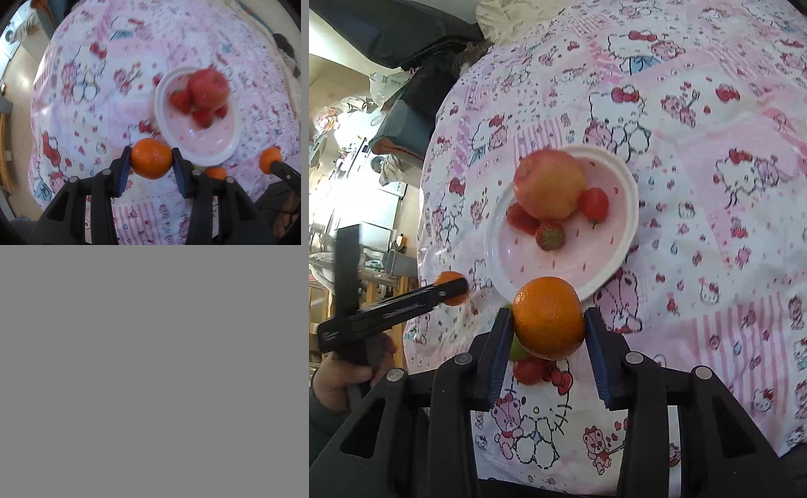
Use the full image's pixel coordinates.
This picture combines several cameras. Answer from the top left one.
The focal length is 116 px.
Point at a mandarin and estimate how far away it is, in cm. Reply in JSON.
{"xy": [151, 158], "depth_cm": 10.2}
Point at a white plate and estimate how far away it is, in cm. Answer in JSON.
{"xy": [195, 150], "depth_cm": 18.7}
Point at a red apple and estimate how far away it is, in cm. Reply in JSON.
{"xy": [207, 89], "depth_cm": 16.4}
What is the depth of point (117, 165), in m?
0.089
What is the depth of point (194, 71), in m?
0.215
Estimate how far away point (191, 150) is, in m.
0.185
